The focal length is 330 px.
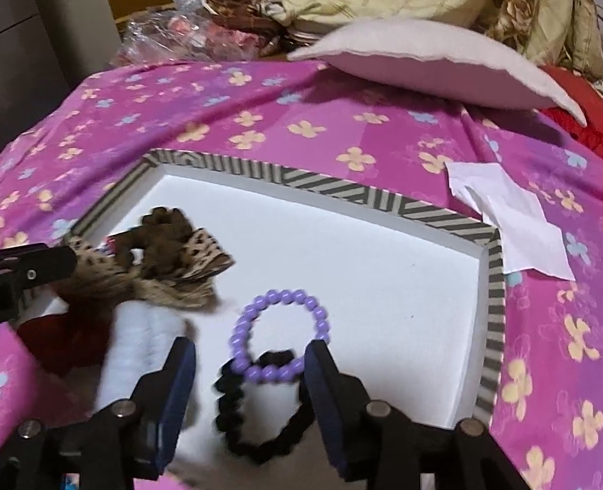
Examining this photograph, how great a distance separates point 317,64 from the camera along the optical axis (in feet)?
1.78

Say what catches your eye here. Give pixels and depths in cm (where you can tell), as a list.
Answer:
- leopard-print bow (203, 249): 24.3 cm
- black bead bracelet (261, 410)
- white paper (509, 220): 23.9 cm
- brown scrunchie (156, 233): 23.0 cm
- pale pillow (435, 62): 33.7 cm
- purple bead bracelet (280, 333)

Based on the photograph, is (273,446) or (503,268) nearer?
(273,446)

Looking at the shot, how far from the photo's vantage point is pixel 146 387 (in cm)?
7.9

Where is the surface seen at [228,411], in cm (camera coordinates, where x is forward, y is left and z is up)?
(16.3, 3.9, -9.5)

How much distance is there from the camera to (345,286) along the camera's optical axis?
228 mm

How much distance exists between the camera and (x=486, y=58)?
0.32 meters

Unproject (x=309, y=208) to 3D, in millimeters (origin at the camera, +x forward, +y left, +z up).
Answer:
(279, -7, 31)

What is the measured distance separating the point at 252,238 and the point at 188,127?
0.22m

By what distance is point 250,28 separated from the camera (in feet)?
2.22

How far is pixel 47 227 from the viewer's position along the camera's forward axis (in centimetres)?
28.7

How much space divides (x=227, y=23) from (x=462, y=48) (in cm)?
61.1

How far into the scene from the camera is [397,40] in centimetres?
35.0

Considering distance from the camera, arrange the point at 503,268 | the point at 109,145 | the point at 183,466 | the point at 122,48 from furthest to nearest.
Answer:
1. the point at 122,48
2. the point at 109,145
3. the point at 503,268
4. the point at 183,466

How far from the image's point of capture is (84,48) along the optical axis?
1.12m

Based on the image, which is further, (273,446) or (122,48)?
(122,48)

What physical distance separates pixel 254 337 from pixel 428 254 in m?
0.15

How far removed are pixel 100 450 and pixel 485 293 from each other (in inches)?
9.29
